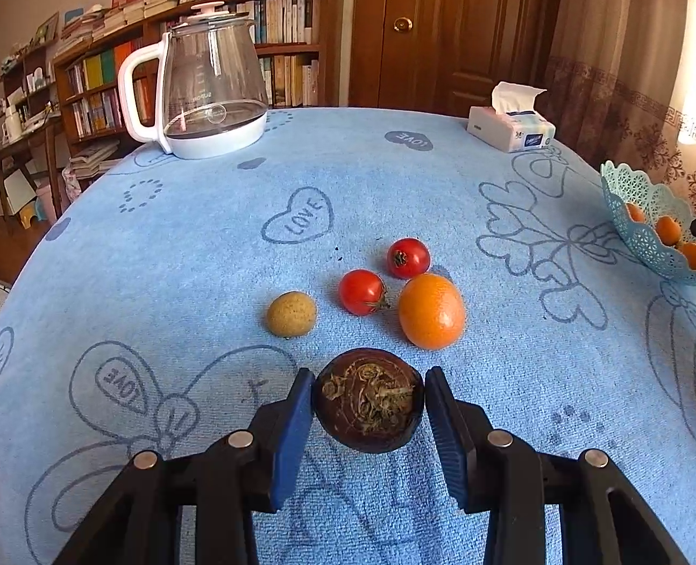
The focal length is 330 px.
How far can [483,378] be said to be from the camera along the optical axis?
0.17 meters

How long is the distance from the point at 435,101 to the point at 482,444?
1454 millimetres

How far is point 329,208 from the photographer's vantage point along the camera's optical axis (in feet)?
0.94

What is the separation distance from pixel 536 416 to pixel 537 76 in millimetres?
1456

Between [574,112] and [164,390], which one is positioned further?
[574,112]

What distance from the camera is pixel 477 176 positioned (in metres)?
0.35

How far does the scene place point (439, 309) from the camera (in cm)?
17.0

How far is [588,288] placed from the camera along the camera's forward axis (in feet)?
0.73

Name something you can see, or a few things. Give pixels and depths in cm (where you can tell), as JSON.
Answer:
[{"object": "glass kettle", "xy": [208, 85]}, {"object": "orange fruit", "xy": [432, 312], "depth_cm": 16.9}, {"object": "blue tabletop", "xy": [211, 259], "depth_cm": 23.5}]

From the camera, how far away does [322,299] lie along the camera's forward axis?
21.1cm

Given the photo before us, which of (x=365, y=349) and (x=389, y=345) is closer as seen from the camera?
(x=365, y=349)

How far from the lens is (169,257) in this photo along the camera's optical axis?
234mm

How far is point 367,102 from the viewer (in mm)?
1290

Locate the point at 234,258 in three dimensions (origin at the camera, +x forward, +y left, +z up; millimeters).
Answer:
(236, 84, 18)

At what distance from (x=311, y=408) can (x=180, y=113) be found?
40.3 cm

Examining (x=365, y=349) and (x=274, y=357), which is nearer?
(x=365, y=349)

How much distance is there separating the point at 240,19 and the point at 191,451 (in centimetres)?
44.7

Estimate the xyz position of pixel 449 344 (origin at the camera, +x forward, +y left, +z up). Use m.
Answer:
(0.175, -0.056, -0.034)
